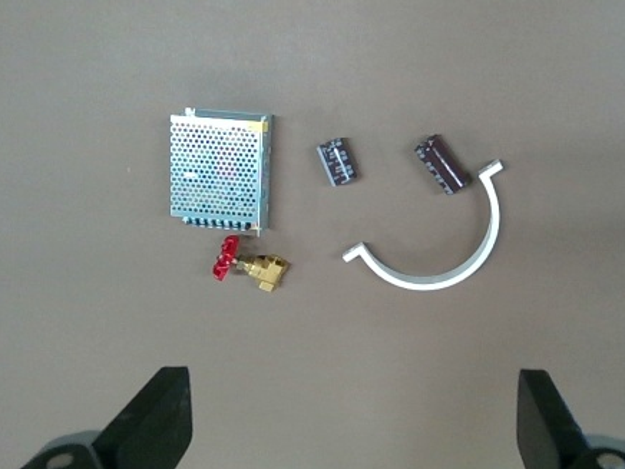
Can you tell how far the dark brown cylindrical capacitor at x=433, y=151 is from the camera? Reply in plain English. About 0.585 metres from the camera.
Give the horizontal offset in the image from the fingertips to the dark brown cylindrical capacitor at x=433, y=151. Reply in plain English. Approximately 0.057 metres to the right.
Give the vertical distance between the gripper's pointing direction and the dark brown cylindrical capacitor at x=433, y=151 in the hand-mounted camera view. Reply in plain English. Around 0.065 metres up, I think.
